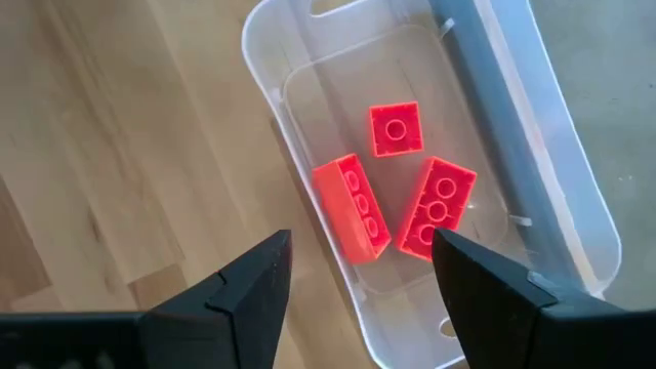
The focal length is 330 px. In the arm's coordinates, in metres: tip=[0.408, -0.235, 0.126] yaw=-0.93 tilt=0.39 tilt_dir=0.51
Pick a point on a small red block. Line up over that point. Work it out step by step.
Small red block: pixel (445, 185)
Spot straight below the gripper: (343, 219)
Offset right in the image ≈ 0.069 m
Offset up in the image ≈ 0.022 m
Image right, in the arm's axes = (cos(yaw), sin(yaw)) = (cos(-0.93), sin(-0.93)) = (0.598, -0.802)
Image up, in the arm's axes = (-sin(yaw), cos(yaw)) = (0.802, 0.598)
Move = offset right × image right + offset up × image up = 0.069 × (0.598, -0.802) + 0.022 × (0.802, 0.598) = (0.059, -0.042) m
Goal = tip + move = (0.408, -0.235) + (0.059, -0.042) = (0.467, -0.277) m
Length of the move = √(0.059² + (-0.042)²) = 0.072 m
Already lined up (within 0.02 m)? 0.072 ≥ 0.02, so no
